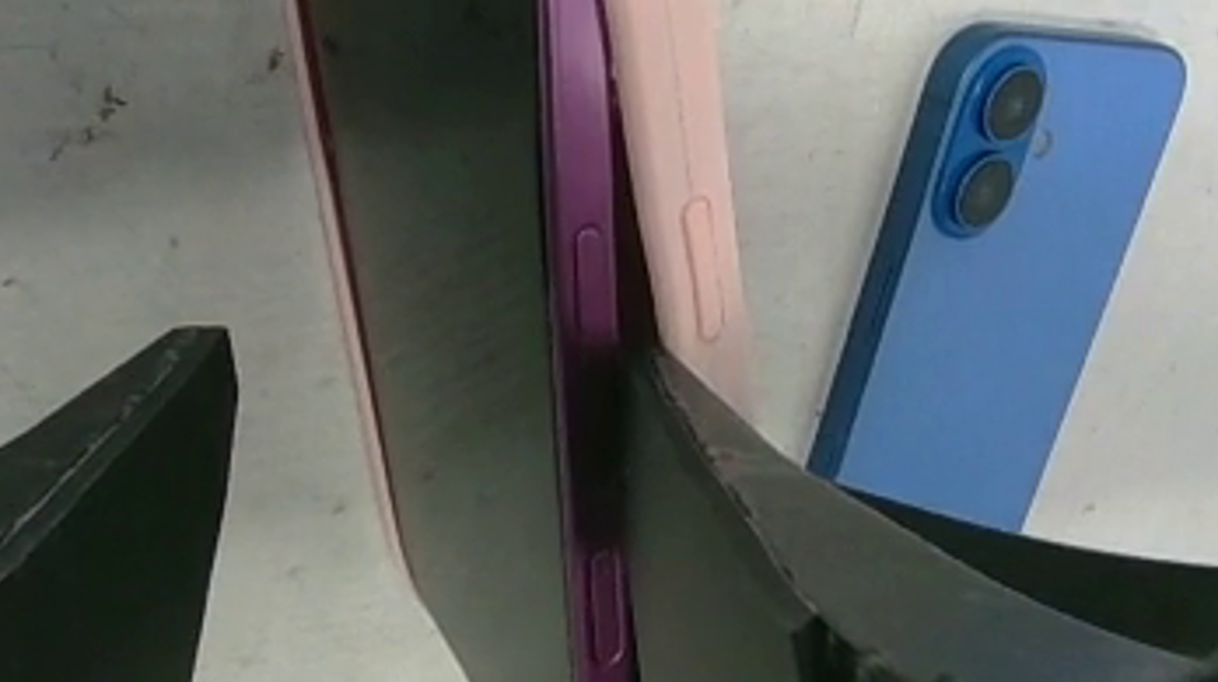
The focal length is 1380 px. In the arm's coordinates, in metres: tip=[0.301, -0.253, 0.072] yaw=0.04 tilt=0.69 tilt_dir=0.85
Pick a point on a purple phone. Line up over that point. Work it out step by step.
Purple phone: pixel (435, 232)
Spot straight below the gripper: (227, 188)
Error right in the picture ≈ 0.011 m
Error up in the picture ≈ 0.008 m (as if seen from straight overhead; perspective puts the point's pixel below the landing spot)
Picture right, in the arm's axes = (cos(yaw), sin(yaw)) = (cos(0.04), sin(0.04)) = (0.999, 0.040)
Picture up, in the arm's axes = (-sin(yaw), cos(yaw)) = (-0.040, 0.999)
Move = error right · picture right + error up · picture up = 0.011 · (0.999, 0.040) + 0.008 · (-0.040, 0.999) = (0.011, 0.008) m
New position = tip + move = (0.301, -0.253) + (0.011, 0.008) = (0.312, -0.245) m
Distance to move = √(0.011² + 0.008²) = 0.014 m
Lined up to begin with (within 0.02 m)? 0.014 < 0.02, so yes
